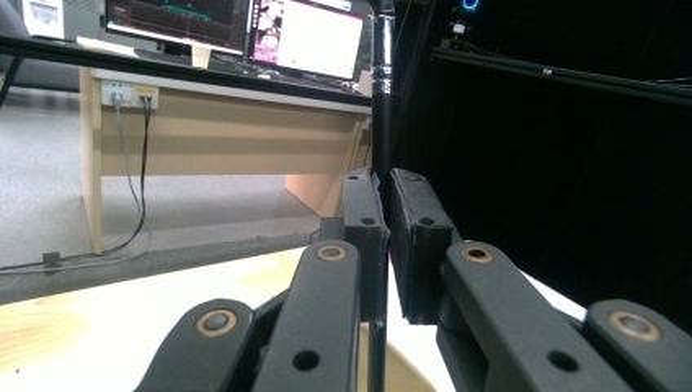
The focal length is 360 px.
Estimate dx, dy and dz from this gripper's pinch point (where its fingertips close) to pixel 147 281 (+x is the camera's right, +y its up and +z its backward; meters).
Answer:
(-0.223, -0.090, -0.267)

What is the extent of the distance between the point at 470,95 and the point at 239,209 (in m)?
1.40

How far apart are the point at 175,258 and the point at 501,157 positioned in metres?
1.40

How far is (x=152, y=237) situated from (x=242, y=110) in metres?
0.72

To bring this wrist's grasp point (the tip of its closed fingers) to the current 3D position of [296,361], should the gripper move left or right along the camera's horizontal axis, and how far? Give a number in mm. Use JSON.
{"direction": "left", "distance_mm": 17}

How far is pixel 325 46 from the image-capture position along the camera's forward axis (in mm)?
1991

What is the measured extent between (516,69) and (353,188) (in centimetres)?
127.5

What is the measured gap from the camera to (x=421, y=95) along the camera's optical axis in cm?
146.3

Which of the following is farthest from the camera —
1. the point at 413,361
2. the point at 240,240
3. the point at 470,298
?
the point at 240,240

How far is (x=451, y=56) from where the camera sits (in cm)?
133.8

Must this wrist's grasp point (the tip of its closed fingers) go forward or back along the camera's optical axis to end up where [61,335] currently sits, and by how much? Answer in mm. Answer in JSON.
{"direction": "forward", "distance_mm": 185}

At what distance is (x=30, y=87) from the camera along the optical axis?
2.97 metres

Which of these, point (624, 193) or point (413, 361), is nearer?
point (413, 361)

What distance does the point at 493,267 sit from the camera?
0.230 feet

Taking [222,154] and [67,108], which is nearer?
[222,154]

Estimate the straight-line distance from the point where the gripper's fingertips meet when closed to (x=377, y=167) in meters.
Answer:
0.01

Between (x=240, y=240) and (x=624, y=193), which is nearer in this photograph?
(x=624, y=193)

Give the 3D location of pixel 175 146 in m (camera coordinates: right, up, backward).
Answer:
(-0.693, 0.203, -1.433)

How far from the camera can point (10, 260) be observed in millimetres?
1315

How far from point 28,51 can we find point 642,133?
60.21 inches

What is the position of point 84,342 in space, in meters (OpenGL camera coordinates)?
(-0.221, -0.123, -0.296)

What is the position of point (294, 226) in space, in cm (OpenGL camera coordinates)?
(-29.6, -17.2, -204.0)

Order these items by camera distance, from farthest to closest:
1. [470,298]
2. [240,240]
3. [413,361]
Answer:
[240,240] → [413,361] → [470,298]

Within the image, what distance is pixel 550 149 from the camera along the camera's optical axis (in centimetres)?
115.5

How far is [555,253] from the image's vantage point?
114.8 centimetres

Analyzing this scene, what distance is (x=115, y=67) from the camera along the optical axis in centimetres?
89.9

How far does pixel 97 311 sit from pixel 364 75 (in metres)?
2.02
